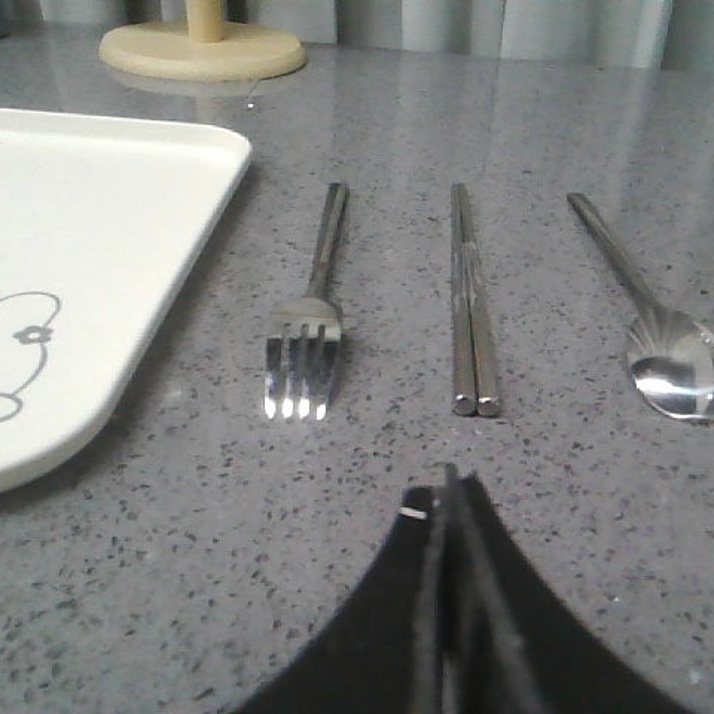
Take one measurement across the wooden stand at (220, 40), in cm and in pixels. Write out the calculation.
True size: about 14.3 cm
Endpoints: (101, 40), (299, 40)
Size in pixels = 299 - 101 = 198 px
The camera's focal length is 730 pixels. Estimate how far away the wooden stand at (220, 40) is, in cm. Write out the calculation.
Depth = focal length * true size / size in pixels = 730 * 14.3 / 198 = 52.7 cm
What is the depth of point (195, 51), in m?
0.530
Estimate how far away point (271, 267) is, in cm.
29.6
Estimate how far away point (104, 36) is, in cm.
54.3
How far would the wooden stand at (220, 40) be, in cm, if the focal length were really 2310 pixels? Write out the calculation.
Depth = focal length * true size / size in pixels = 2310 * 14.3 / 198 = 166.8 cm
